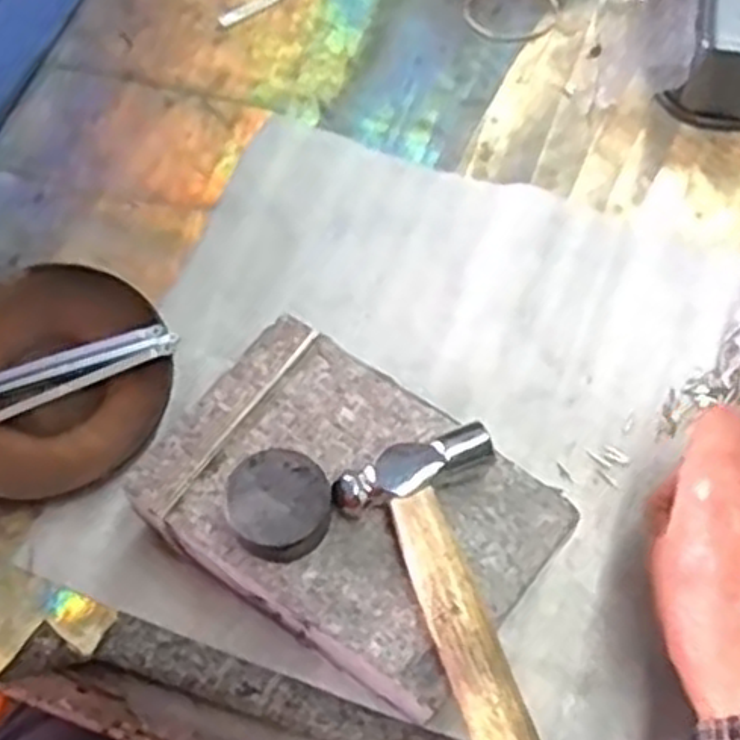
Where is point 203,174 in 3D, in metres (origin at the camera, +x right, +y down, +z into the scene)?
(-0.087, -0.100, 0.507)

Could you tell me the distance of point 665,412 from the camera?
45.0 cm

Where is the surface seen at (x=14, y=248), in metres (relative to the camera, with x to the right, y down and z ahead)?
(-0.179, -0.060, 0.486)

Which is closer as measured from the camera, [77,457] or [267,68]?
[77,457]

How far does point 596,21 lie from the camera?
54.5 centimetres

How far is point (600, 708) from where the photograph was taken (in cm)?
38.8

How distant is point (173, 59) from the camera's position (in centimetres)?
53.6

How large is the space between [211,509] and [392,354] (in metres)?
0.134

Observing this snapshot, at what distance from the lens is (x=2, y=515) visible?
424mm

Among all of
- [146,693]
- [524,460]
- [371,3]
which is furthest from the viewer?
[371,3]

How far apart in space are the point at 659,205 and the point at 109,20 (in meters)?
0.317

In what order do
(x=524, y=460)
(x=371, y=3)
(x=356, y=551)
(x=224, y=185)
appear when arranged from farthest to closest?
(x=371, y=3)
(x=224, y=185)
(x=524, y=460)
(x=356, y=551)

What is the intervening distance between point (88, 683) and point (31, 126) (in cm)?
29.6

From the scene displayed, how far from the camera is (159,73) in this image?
53.4 centimetres

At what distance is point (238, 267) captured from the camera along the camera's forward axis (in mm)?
477

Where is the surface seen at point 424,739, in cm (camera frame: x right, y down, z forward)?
(2.2, 15.0, 37.7)

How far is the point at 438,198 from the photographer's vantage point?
0.496 metres

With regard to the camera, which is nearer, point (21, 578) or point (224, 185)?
point (21, 578)

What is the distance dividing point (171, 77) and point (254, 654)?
0.315m

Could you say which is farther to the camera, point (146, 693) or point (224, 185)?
point (224, 185)

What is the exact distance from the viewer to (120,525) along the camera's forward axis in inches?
16.67

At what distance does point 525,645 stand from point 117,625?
0.174 metres

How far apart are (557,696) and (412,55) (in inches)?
13.61
